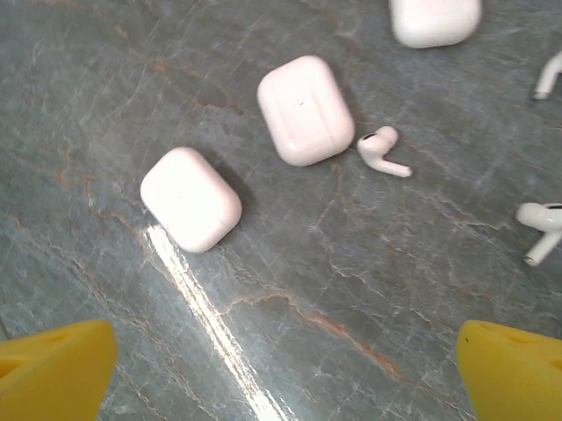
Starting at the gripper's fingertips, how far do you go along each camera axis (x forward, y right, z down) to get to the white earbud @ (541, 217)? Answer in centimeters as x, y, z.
(7.4, 12.6, -3.1)
